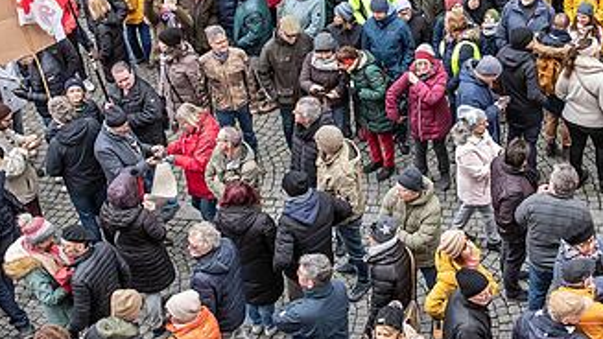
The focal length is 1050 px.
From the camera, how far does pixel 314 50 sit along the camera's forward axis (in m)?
10.4

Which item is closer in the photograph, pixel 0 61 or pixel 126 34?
pixel 0 61

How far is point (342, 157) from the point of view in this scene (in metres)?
8.97

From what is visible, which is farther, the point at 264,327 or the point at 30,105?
the point at 30,105

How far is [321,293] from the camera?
7.32m

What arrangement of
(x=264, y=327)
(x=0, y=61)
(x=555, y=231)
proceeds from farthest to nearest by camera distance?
(x=0, y=61), (x=264, y=327), (x=555, y=231)

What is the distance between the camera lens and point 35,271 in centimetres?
831

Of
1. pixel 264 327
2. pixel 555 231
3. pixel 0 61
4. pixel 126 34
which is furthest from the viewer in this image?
pixel 126 34

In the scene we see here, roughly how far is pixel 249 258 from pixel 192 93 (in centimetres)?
287

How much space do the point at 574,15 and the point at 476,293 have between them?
5.24 meters

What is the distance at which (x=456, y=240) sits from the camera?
7.21m

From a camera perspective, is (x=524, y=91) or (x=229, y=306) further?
(x=524, y=91)

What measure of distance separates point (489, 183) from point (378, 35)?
98.2 inches

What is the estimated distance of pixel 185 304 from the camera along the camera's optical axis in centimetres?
704

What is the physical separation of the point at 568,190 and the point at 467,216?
2.02 metres

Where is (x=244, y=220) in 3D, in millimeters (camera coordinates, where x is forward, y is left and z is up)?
(8295, 433, -392)

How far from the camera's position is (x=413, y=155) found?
11.5m

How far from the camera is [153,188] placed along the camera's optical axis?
32.6 feet

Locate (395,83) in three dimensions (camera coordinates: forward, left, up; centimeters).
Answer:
(999, -90, 82)

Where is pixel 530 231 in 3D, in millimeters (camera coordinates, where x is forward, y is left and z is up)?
(7973, -1760, -480)

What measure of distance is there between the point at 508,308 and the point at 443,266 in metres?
1.98

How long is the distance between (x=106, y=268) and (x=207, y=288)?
2.72 feet

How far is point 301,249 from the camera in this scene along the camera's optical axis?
27.2ft
